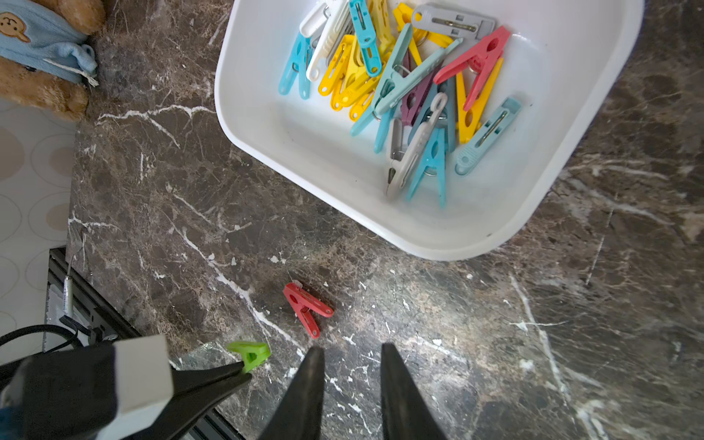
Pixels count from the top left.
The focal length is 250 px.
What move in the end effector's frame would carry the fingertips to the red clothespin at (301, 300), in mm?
Left 50 mm, down 87 mm and forward 121 mm
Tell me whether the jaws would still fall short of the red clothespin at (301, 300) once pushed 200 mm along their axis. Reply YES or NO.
NO
